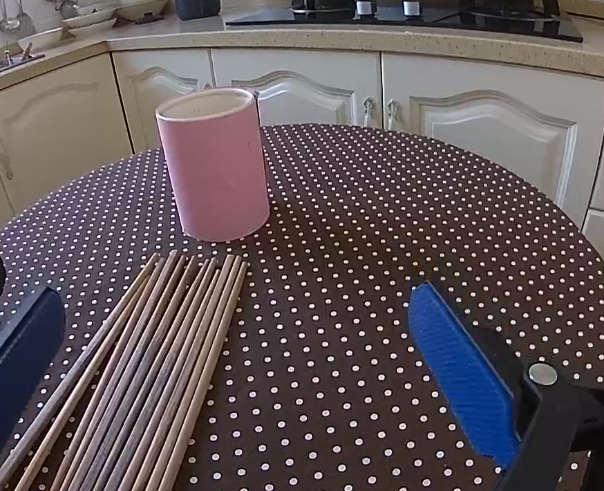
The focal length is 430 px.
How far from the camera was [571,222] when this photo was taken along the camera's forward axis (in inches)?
12.96

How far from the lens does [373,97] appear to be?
2.417 feet

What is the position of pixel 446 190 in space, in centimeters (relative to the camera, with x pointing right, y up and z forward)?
(14.1, 4.9, 39.7)

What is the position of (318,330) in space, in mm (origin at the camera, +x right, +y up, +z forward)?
(11, -55, 273)

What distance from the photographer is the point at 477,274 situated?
0.982ft

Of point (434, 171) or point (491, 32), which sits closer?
point (434, 171)

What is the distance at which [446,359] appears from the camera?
10.0 cm

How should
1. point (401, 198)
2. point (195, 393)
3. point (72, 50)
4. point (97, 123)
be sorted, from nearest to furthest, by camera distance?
point (195, 393) → point (401, 198) → point (72, 50) → point (97, 123)

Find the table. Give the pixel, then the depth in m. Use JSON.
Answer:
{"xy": [374, 294], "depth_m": 0.296}

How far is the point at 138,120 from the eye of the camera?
1.150m

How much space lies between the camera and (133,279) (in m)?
0.321

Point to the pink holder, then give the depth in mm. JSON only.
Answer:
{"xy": [215, 162], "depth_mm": 316}

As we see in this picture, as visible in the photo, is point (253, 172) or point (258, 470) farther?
point (253, 172)

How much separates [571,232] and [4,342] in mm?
385

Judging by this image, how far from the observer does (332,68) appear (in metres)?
0.744

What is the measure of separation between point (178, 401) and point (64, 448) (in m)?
0.074

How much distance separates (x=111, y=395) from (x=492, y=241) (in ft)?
0.980

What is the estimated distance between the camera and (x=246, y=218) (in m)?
0.355

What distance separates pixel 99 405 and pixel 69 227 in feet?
0.768

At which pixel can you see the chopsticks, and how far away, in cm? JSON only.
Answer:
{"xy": [143, 397], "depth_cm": 22.9}
